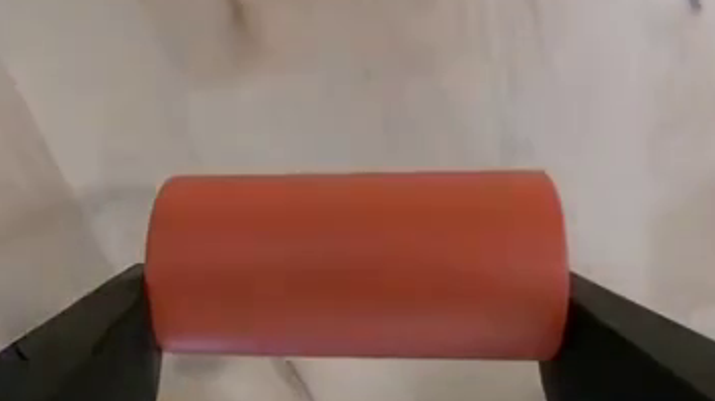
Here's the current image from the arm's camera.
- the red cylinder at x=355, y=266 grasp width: 1.0 inches.
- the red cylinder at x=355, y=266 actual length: 2.2 inches.
